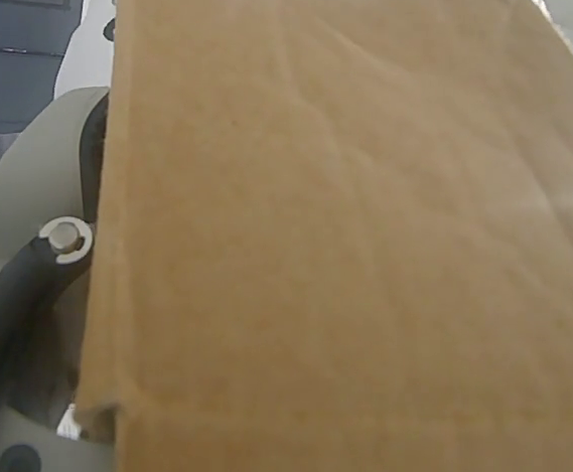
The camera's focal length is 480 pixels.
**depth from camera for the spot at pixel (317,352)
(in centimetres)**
Roughly 6.7 cm.

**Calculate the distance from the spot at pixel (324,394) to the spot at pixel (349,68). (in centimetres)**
That's roughly 5.4 cm.

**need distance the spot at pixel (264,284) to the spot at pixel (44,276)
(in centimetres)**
Best guess: 3.5 cm.

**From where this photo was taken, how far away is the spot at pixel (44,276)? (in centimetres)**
The camera is 7.3 cm from the spot at pixel (44,276).

